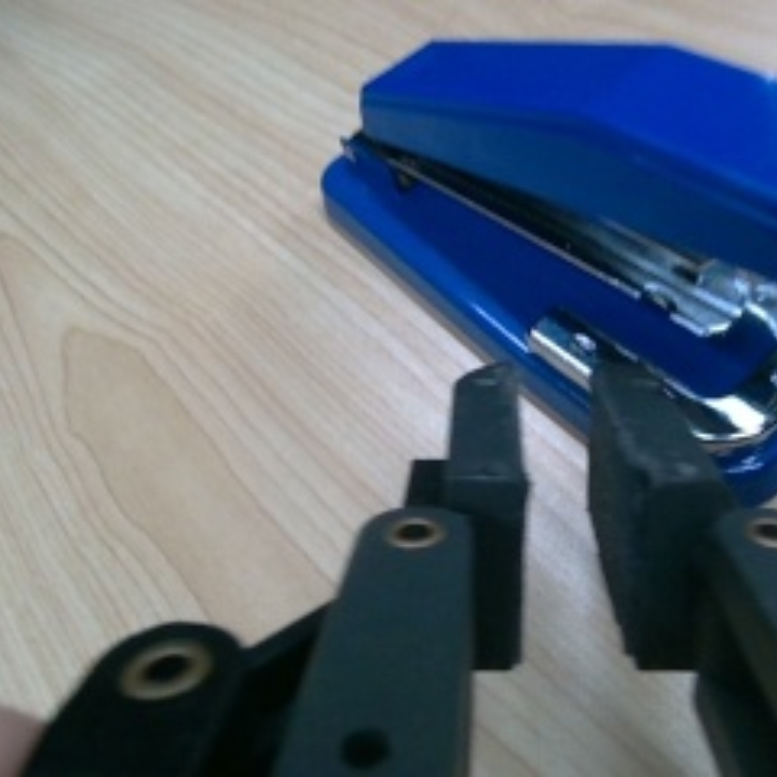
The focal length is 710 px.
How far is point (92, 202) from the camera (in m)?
0.211
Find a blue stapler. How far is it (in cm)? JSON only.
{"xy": [619, 199], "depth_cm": 9.5}
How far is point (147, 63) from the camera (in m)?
0.256
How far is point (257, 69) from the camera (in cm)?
24.0
